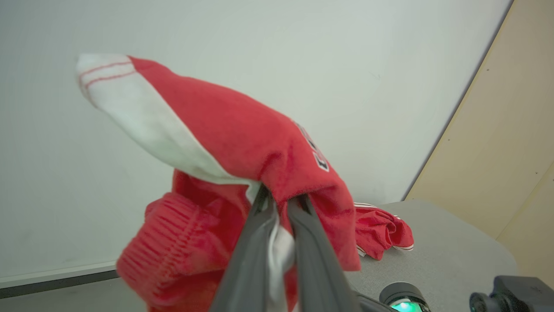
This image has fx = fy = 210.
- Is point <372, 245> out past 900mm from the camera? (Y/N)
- N
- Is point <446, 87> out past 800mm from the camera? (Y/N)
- Y
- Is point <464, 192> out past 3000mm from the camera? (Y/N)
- N
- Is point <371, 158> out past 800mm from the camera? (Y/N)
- Y
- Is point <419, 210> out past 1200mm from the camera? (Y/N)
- N
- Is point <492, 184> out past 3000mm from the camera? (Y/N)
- N
